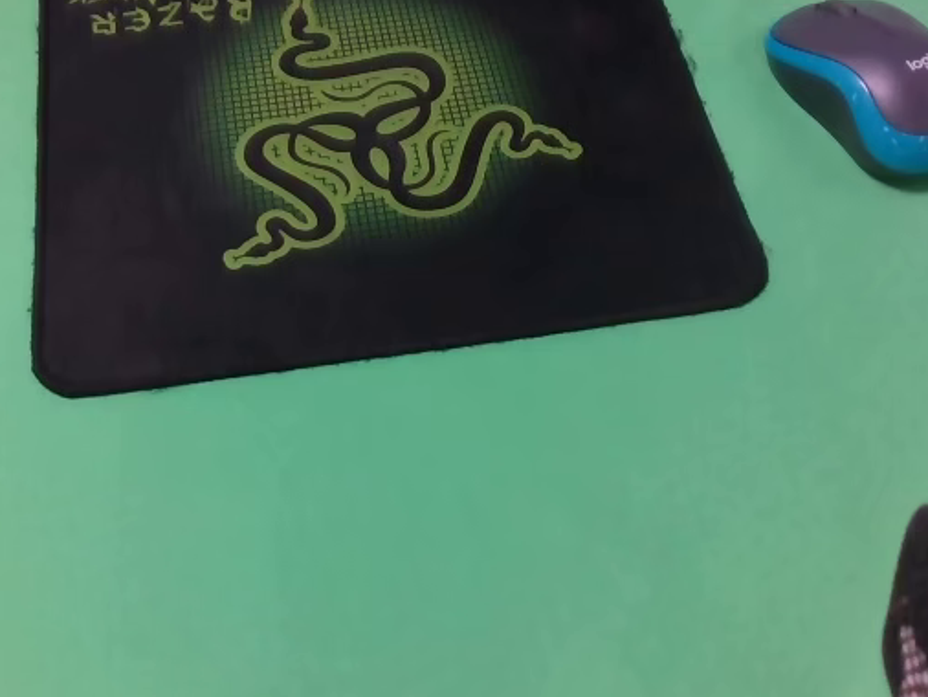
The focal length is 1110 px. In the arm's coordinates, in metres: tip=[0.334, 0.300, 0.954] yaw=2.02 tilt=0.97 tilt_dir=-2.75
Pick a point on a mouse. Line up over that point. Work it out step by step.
Mouse: pixel (868, 70)
Going straight down, the gripper lands: below the image
Error right in the image ≈ 0.200 m
Error up in the image ≈ 0.274 m
Image right, in the arm's axes = (cos(yaw), sin(yaw)) = (cos(2.02), sin(2.02)) = (-0.434, 0.901)
Image up, in the arm's axes = (-sin(yaw), cos(yaw)) = (-0.901, -0.434)
Move = error right × image right + error up × image up = 0.200 × (-0.434, 0.901) + 0.274 × (-0.901, -0.434) = (-0.334, 0.061) m
Target = tip + move = (0.334, 0.300) + (-0.334, 0.061) = (0.000, 0.361) m
Distance to move = √((-0.334)² + 0.061²) = 0.340 m
Already lined up (within 0.02 m)? 0.340 ≥ 0.02, so no
